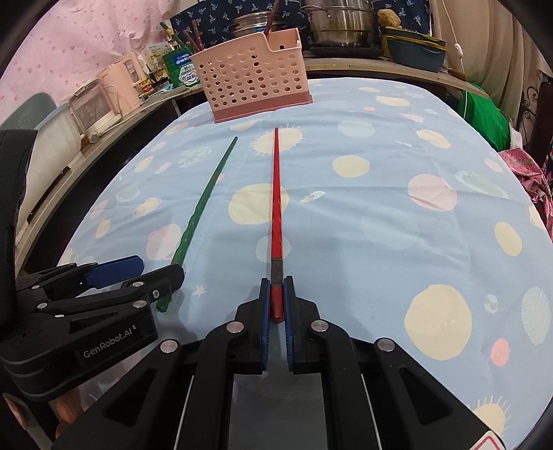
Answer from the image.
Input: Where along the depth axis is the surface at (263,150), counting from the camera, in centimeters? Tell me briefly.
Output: Seen from the camera, the surface at (263,150) lies at a depth of 23.5 centimeters.
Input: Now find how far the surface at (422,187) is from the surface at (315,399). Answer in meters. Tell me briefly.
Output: distance from the surface at (315,399) to the surface at (422,187) is roughly 0.172 meters
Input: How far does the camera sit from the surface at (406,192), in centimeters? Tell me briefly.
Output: The distance between the lens and the surface at (406,192) is 14.9 centimeters.
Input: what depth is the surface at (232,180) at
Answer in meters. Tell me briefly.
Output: The surface at (232,180) has a depth from the camera of 0.210 meters.
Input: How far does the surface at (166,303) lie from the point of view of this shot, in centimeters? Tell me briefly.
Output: The surface at (166,303) is at a depth of 13.3 centimeters.
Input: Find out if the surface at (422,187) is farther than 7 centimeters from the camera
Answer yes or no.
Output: yes
